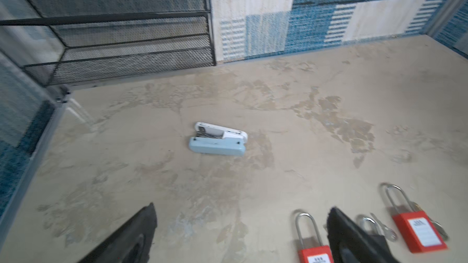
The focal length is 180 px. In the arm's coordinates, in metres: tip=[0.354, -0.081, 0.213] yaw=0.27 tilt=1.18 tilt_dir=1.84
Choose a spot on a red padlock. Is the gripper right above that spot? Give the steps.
Red padlock: pixel (316, 259)
Spot straight below the gripper: (239, 257)
Offset right in the picture ~ 0.099 m
Offset up in the picture ~ -0.005 m
Picture right, in the arm's axes = (cos(yaw), sin(yaw)) = (cos(0.27), sin(0.27)) = (0.964, 0.267)
Picture up, in the arm's axes = (-sin(yaw), cos(yaw)) = (-0.267, 0.964)
Move = offset right * picture right + offset up * picture up = 0.099 * (0.964, 0.267) + (-0.005) * (-0.267, 0.964) = (0.097, 0.022) m
Goal = tip + move = (0.354, -0.081) + (0.097, 0.022) = (0.451, -0.059) m
Length of the move = sqrt(0.097**2 + 0.022**2) = 0.099 m
Lined up (within 0.02 m)? 0.099 >= 0.02, so no
